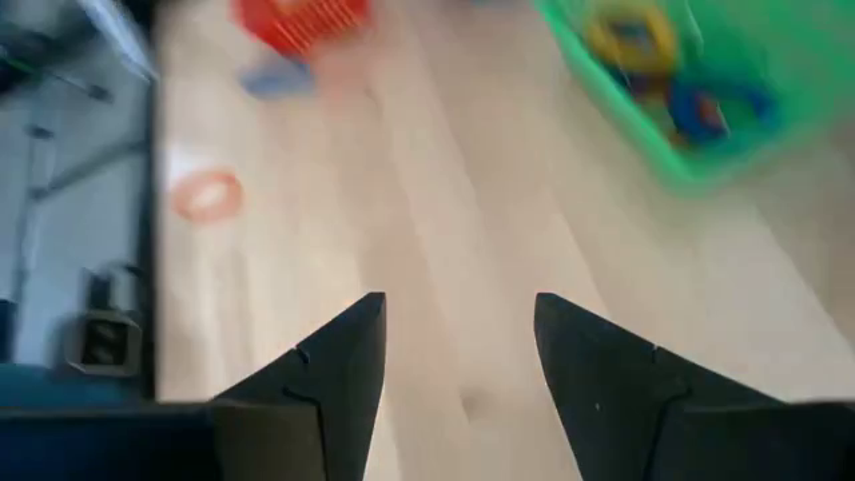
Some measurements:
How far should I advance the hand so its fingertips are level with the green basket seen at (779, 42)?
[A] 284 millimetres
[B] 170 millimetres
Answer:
B
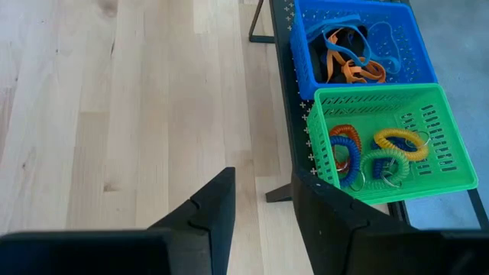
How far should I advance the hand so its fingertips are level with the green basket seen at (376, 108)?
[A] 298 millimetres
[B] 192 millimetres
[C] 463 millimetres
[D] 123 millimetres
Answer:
B
